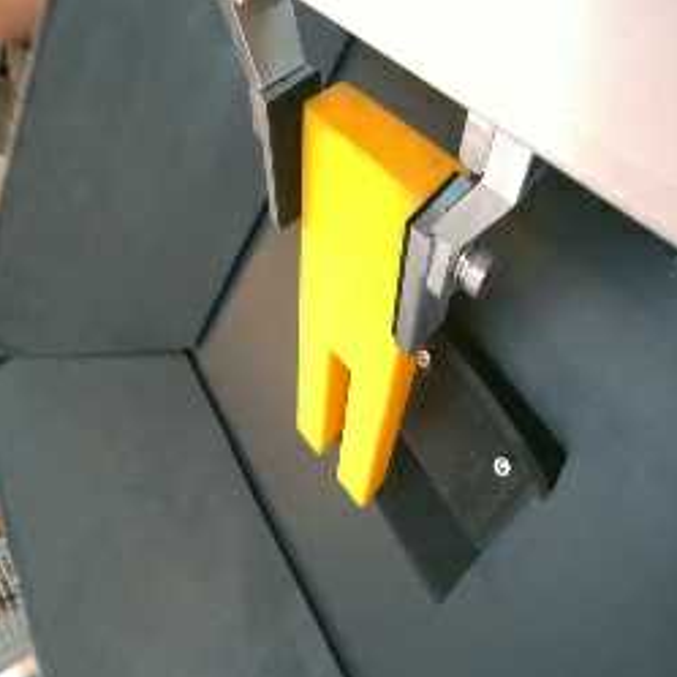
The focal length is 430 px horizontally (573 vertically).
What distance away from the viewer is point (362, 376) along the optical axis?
177 millimetres

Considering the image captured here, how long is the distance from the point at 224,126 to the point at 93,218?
0.15 metres

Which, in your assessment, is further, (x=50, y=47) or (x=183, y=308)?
(x=183, y=308)

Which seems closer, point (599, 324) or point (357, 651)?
point (599, 324)

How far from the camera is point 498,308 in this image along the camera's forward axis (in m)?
0.29

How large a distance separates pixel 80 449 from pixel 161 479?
0.298ft

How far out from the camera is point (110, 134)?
0.37m

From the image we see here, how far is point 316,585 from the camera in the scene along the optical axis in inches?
14.78

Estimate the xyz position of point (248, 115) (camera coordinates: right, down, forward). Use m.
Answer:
(-0.078, -0.145, 0.366)

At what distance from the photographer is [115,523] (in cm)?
39.2

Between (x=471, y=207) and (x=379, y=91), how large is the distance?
0.883ft

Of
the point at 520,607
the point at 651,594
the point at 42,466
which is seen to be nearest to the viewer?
the point at 651,594

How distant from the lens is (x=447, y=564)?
0.938 ft

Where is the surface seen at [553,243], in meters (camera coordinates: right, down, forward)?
(0.137, -0.046, 0.271)

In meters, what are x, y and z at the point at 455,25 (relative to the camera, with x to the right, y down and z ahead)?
(0.021, -0.041, 0.075)

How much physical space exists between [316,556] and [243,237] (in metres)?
0.23

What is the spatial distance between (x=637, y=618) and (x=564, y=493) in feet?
0.20

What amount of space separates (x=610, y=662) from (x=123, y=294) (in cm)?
46.1

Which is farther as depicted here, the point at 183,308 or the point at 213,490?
the point at 183,308

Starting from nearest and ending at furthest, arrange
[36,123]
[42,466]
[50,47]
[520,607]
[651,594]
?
[651,594]
[520,607]
[50,47]
[36,123]
[42,466]

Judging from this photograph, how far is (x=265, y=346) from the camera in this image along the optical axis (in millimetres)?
407

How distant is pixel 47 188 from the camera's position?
391 millimetres

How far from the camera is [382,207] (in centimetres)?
12.8
